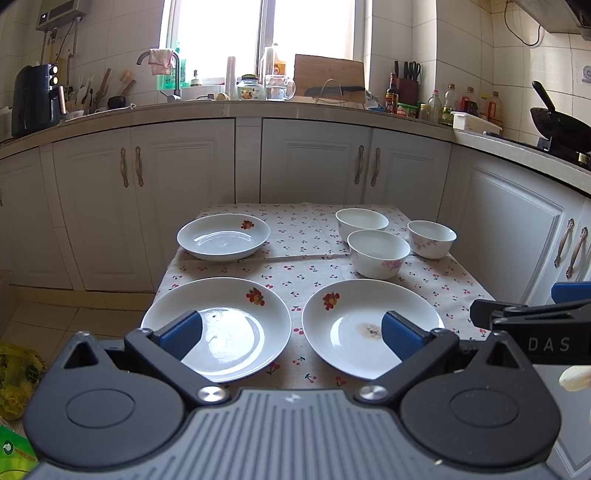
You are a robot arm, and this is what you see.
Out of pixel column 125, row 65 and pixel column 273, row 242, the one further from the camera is pixel column 125, row 65.
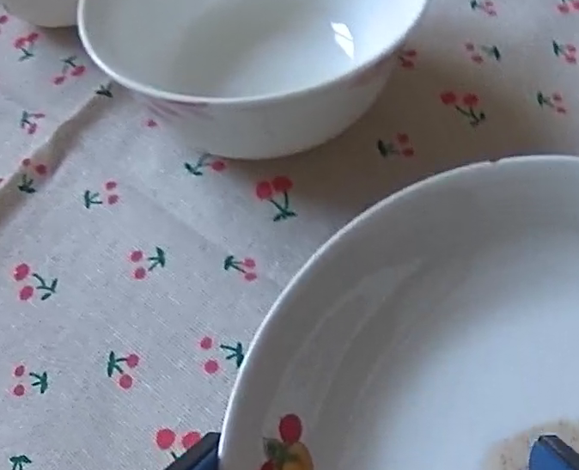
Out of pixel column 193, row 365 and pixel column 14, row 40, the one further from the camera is pixel column 14, row 40.
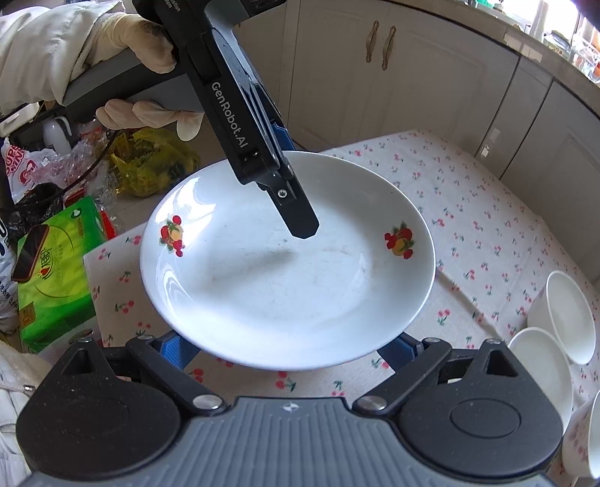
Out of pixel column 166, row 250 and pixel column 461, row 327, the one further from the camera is pixel column 461, row 327.
